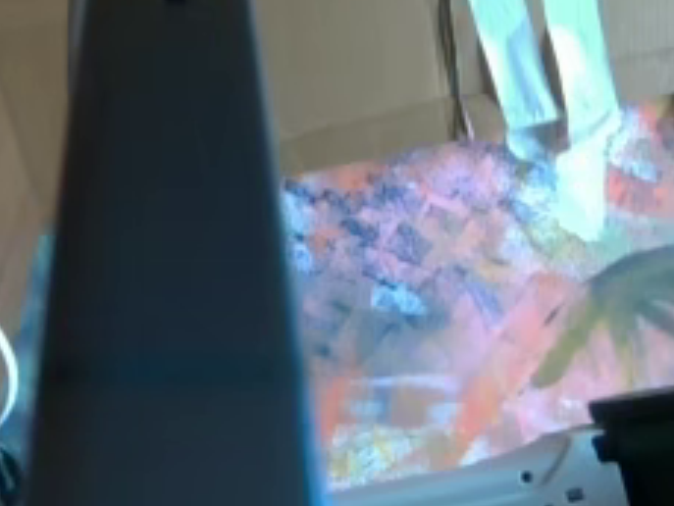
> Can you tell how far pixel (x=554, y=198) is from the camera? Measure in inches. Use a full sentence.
The range from the camera to pixel (x=554, y=198) is 41.5 in.
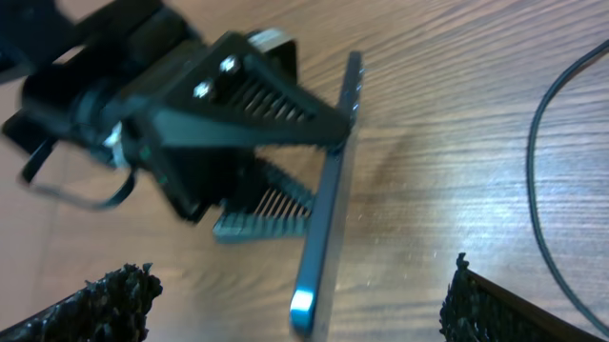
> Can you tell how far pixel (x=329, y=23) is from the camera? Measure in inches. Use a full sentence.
The range from the camera to pixel (x=329, y=23) is 16.1 in.
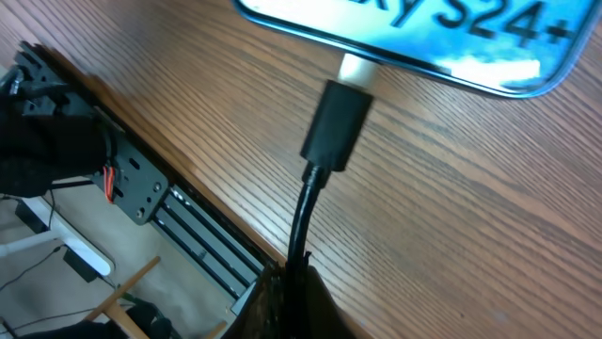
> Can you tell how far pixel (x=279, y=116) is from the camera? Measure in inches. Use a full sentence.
The range from the camera to pixel (x=279, y=116) is 11.6 in.
